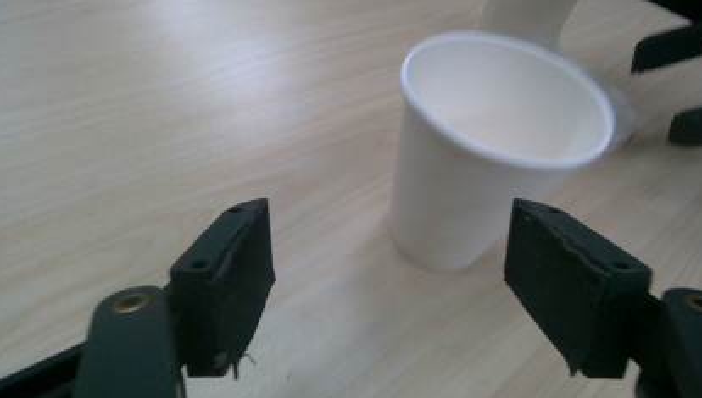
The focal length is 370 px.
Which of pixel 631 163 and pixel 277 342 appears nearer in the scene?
pixel 277 342

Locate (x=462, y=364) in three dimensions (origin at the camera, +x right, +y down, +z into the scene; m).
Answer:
(0.049, 0.074, 0.162)

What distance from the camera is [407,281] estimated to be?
186 millimetres

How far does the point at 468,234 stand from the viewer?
0.529 ft

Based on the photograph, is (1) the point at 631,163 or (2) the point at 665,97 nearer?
(1) the point at 631,163

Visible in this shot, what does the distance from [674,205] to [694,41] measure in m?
0.105

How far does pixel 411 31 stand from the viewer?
334 millimetres

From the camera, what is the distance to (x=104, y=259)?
17.6cm

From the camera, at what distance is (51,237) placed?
0.589ft

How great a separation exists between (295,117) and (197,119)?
0.207ft

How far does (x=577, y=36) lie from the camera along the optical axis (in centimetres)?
36.7

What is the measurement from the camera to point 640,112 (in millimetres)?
300

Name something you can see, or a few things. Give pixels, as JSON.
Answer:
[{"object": "cup", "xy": [502, 149]}]

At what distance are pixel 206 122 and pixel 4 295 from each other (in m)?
0.133

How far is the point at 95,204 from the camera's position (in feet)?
0.633

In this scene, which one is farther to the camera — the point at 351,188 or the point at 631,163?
the point at 631,163

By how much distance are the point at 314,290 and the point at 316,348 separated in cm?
2.7

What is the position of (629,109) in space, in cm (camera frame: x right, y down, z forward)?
(21.7, -7.0, 28.2)
